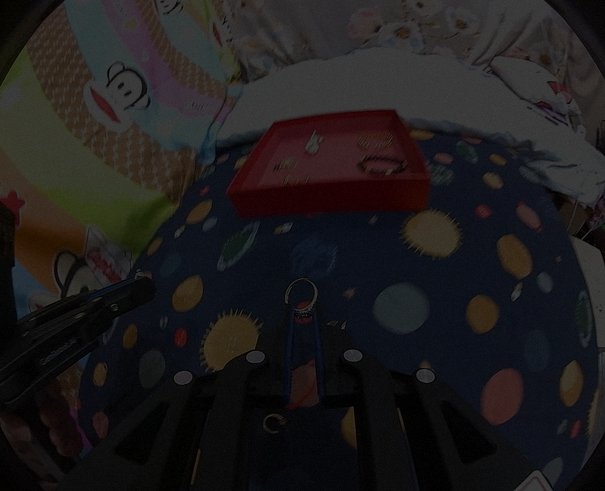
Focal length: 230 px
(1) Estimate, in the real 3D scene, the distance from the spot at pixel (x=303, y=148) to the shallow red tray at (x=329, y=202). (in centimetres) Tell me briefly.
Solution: 19.1cm or so.
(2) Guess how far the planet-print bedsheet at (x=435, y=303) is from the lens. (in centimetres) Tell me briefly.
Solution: Somewhere near 18.2cm.
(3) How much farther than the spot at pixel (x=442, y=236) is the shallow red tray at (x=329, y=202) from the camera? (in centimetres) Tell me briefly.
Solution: Looks like 4.3cm.
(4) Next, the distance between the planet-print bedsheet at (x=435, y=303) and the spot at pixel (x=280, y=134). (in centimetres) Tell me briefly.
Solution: Around 40.8cm.
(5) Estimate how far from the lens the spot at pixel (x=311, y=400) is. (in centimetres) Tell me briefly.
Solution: 16.0cm, roughly.
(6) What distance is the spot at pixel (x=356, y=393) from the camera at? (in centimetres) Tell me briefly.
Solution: The camera is 6.1cm from the spot at pixel (x=356, y=393).
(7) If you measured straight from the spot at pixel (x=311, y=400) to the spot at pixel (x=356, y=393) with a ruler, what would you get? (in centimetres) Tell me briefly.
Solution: I get 12.3cm.
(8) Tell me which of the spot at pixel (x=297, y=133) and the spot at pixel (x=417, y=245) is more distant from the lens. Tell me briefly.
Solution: The spot at pixel (x=297, y=133), by depth.
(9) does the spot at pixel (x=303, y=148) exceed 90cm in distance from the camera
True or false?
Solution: false
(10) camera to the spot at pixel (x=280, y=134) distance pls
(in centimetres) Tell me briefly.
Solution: That's 42.5cm.
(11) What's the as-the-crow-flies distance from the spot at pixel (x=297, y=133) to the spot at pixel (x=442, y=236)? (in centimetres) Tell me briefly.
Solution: Close to 33.7cm.
